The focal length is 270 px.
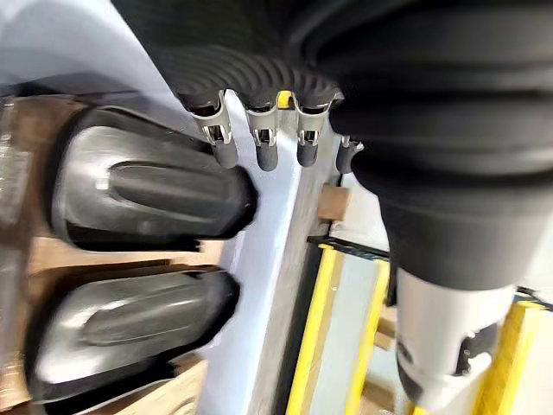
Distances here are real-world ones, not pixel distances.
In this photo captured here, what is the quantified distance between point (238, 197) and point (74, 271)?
0.235m

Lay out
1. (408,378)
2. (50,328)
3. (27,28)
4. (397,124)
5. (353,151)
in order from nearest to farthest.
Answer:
1. (397,124)
2. (408,378)
3. (353,151)
4. (27,28)
5. (50,328)

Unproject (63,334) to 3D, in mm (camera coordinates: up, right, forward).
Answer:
(-104, -205, 252)

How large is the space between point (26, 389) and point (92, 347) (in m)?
0.061

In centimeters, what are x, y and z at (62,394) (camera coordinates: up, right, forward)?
(-16.8, -21.5, 26.3)

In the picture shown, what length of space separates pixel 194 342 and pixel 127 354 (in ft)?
0.334

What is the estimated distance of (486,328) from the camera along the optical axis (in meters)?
0.061

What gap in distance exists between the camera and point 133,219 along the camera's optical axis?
29.5 cm

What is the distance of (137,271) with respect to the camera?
0.310m

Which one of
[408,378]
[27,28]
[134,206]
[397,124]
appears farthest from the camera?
[134,206]

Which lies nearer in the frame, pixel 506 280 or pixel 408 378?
pixel 506 280

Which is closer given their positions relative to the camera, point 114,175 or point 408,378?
point 408,378

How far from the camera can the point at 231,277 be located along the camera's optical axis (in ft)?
1.424

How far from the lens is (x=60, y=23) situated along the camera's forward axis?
7.79 inches

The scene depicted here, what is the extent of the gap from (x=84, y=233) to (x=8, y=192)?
3.92 inches

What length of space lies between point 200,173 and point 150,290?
0.526 feet

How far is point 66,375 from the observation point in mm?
263

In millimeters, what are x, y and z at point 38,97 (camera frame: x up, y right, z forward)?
(122, -236, 260)

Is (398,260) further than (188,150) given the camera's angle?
No

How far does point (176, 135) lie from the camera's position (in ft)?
1.049

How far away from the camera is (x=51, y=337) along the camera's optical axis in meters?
0.244

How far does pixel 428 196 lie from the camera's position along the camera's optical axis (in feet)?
0.167

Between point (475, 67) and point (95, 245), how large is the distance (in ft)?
1.036
